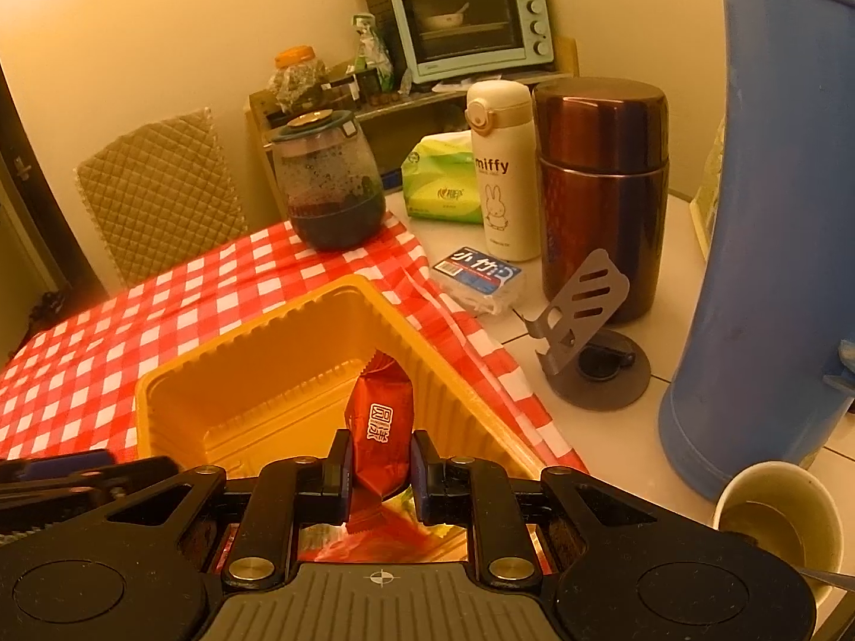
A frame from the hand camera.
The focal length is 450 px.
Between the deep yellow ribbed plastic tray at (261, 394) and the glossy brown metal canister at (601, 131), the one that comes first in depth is the glossy brown metal canister.
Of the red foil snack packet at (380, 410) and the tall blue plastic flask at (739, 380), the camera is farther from the tall blue plastic flask.
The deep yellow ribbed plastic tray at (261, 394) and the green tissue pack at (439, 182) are 340mm apart.
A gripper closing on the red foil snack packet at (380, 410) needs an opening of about 20mm.
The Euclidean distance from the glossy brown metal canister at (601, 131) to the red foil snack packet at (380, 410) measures 256mm.
